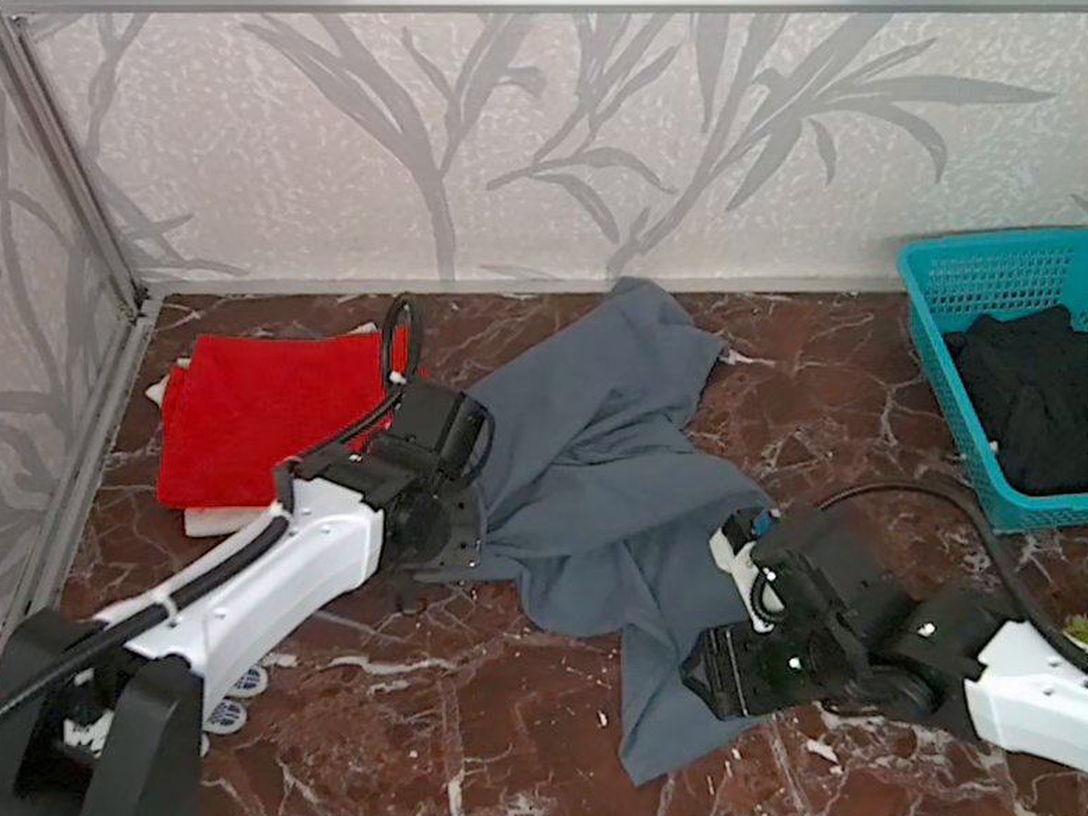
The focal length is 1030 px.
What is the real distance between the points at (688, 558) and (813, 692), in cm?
29.5
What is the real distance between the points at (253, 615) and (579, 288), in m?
0.796
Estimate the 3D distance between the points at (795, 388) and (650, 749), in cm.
45.1
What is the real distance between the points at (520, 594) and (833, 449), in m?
0.376
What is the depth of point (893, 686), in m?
0.598
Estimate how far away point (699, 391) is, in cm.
112.4
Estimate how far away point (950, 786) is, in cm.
86.6
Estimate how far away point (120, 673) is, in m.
0.483
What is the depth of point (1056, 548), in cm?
101.7
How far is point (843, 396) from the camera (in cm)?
114.6
